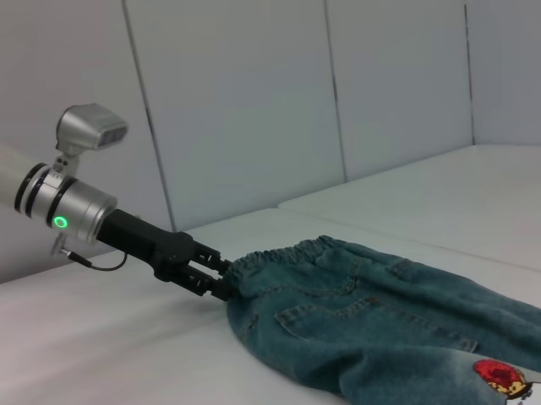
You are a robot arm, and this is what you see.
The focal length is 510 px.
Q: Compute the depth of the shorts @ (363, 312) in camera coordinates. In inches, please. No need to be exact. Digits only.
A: 19
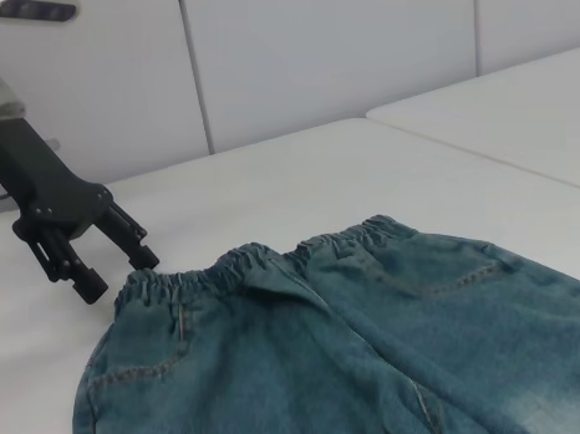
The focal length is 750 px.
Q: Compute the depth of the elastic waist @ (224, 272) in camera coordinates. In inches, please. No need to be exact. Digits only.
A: 22
